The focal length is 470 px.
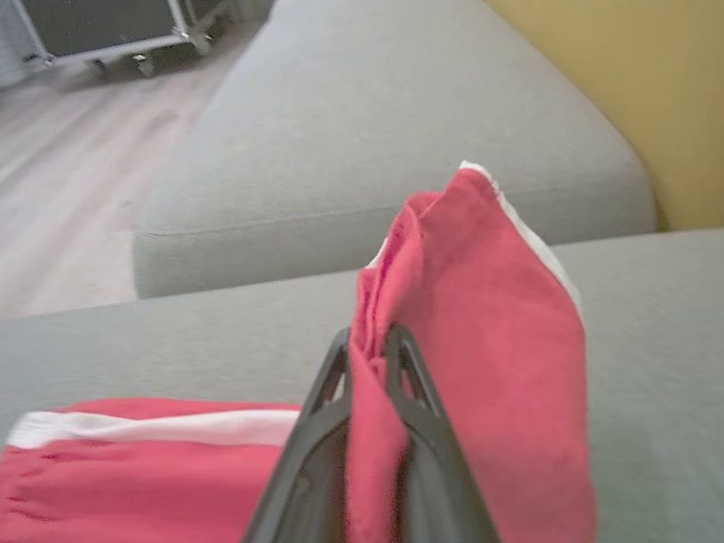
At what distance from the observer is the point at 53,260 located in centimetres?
114.6

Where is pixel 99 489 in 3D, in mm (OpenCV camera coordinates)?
(-88, 73, 153)

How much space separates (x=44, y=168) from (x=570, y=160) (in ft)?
5.729

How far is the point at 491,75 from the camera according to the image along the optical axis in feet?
2.073

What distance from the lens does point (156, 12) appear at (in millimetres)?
2175

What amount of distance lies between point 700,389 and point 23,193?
1.795 meters

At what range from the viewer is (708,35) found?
40.9cm

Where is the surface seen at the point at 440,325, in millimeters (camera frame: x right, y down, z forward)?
(22, 15, 133)

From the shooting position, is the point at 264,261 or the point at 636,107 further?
the point at 636,107

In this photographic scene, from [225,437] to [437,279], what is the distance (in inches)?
3.78

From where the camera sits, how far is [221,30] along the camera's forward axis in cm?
293.0

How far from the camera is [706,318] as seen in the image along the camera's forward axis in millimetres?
246

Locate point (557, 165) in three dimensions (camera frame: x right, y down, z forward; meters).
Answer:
(0.188, -0.102, 0.460)

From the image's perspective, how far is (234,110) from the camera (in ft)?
2.163

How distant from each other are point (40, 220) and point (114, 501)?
144.2 cm

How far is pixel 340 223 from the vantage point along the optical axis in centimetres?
46.4

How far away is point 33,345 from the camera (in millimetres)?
310

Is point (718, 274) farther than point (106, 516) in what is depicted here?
Yes

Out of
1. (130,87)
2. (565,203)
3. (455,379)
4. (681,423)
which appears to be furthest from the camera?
(130,87)

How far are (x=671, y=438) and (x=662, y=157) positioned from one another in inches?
15.43

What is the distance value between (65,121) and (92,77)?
0.692m

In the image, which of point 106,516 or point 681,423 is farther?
point 681,423

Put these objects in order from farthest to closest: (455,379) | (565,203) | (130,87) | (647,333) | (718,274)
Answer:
1. (130,87)
2. (565,203)
3. (718,274)
4. (647,333)
5. (455,379)
